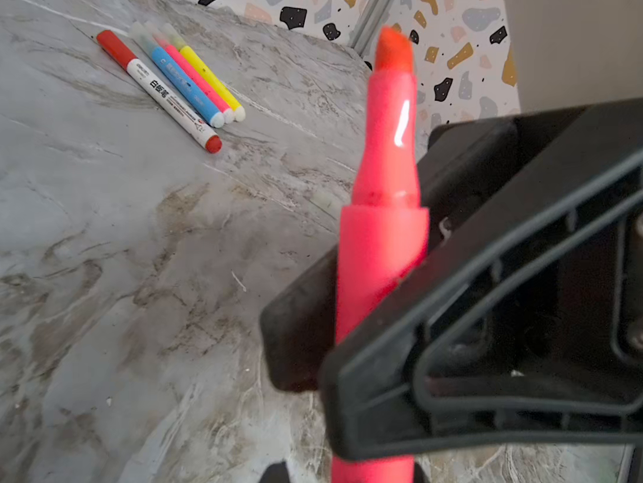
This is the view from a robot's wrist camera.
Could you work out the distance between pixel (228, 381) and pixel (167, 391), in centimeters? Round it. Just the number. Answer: 3
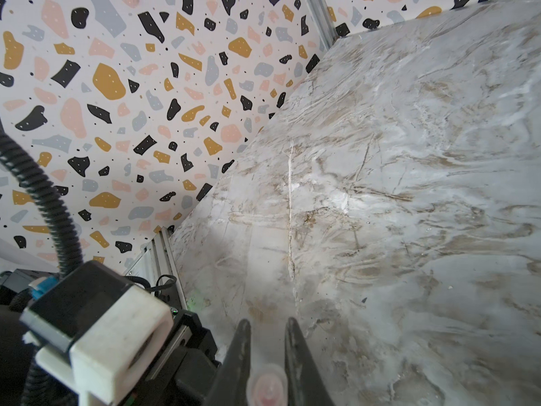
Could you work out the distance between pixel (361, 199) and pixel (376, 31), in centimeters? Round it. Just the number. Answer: 47
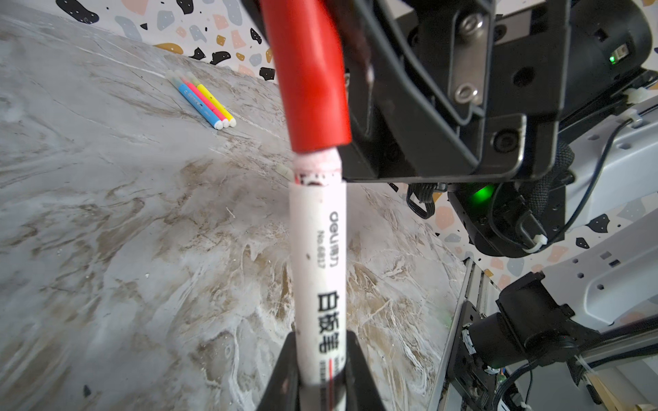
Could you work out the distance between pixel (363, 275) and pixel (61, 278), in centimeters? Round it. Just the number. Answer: 31
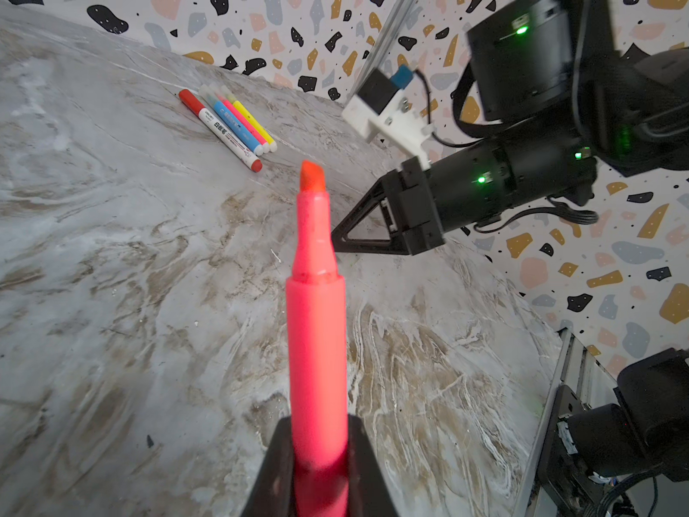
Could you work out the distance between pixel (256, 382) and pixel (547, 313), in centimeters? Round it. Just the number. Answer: 66
